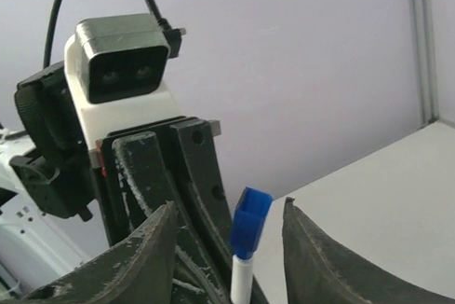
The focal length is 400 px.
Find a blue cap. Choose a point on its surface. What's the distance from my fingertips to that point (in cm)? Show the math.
Where the fingertips would meet: at (229, 212), depth ≈ 14.9 cm
Blue cap: at (254, 203), depth ≈ 15.5 cm
Ahead = object depth - fingertip depth = 15.5 - 14.9 = 0.6 cm
Right of the fingertips ≈ 0.9 cm
Down from the fingertips ≈ -0.2 cm
Total distance = sqrt(ahead^2 + right^2 + down^2) = sqrt(0.6^2 + 0.9^2 + (-0.2)^2) = 1.1 cm
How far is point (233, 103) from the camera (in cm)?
82.4
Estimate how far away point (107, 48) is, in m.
0.189
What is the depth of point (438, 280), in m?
0.589
